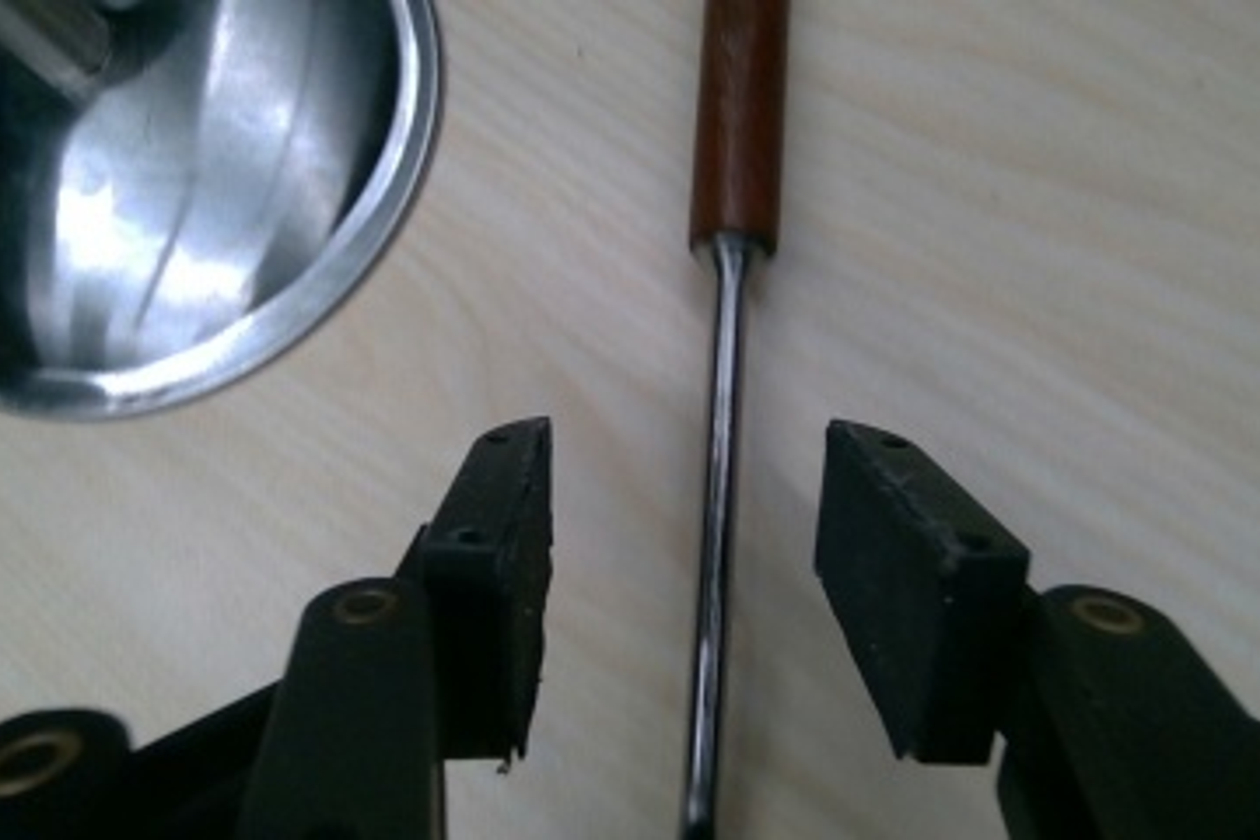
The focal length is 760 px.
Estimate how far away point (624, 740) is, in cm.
14.5
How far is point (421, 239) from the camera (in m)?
0.169
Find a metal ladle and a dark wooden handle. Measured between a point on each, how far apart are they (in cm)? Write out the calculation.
Metal ladle: at (152, 155), depth: about 17.1 cm
Dark wooden handle: at (743, 50), depth: about 15.3 cm
Offset in the image plane: about 13.1 cm
Depth offset = 17.1 - 15.3 = 1.8 cm
Total distance = sqrt(offset in the image plane^2 + depth offset^2) = sqrt(13.1^2 + 1.8^2) = 13.2 cm
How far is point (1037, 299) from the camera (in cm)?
15.5
